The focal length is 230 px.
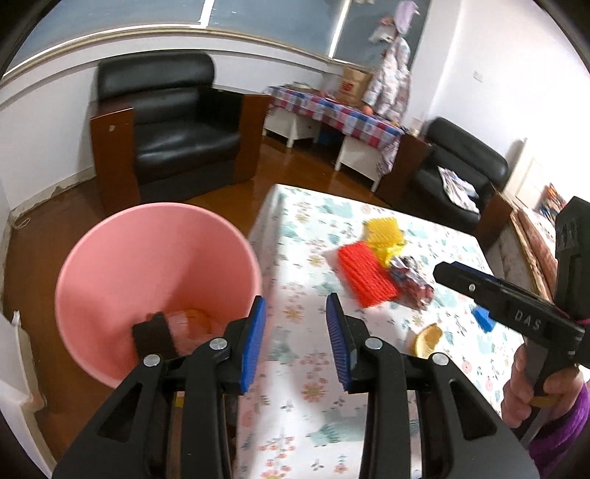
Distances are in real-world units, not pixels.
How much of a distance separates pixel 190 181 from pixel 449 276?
43.91 inches

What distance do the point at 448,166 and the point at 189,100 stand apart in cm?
190.1

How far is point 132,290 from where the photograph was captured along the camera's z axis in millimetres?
262

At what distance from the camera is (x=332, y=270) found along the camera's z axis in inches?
11.48

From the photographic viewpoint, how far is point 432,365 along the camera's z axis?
0.201 ft

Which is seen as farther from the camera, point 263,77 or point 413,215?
point 263,77

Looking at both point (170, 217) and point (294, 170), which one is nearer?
point (170, 217)

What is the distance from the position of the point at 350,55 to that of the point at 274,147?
1428mm

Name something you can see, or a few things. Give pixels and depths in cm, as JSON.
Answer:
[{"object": "pink bucket", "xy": [111, 258], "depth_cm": 21.9}, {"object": "black armchair", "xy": [173, 121], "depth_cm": 100.3}, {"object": "orange peel", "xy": [428, 337], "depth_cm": 22.4}, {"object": "crumpled wrapper", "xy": [413, 280], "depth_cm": 25.5}, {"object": "checked cloth", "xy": [332, 110], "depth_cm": 150.9}, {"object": "floral tablecloth", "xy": [306, 368], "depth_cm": 18.8}]

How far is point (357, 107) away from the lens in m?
1.598

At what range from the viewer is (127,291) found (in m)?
0.253

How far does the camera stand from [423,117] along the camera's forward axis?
154.3cm

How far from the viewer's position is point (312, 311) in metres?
0.239

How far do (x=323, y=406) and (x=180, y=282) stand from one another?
0.276 meters

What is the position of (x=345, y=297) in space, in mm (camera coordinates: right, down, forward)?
(59, 66, 265)

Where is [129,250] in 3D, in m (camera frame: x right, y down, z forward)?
(-0.223, 0.010, 0.244)

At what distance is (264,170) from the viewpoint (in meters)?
1.511

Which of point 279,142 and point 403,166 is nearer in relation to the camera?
point 403,166
